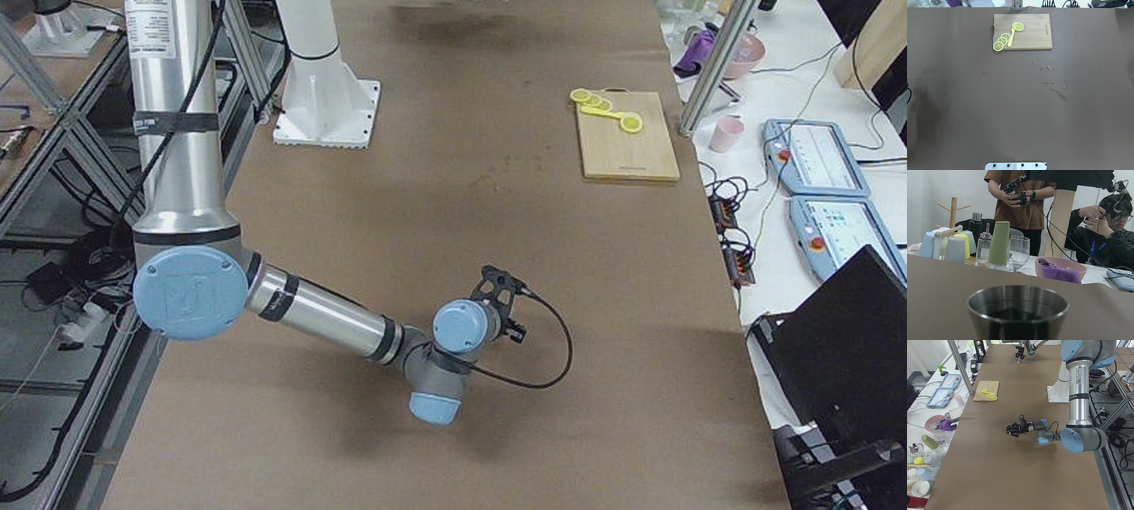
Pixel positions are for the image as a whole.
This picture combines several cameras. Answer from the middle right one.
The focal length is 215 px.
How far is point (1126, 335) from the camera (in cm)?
38.2
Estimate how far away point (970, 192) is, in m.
2.507
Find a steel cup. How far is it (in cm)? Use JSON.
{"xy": [1017, 324], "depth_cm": 16.2}
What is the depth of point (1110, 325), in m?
0.406
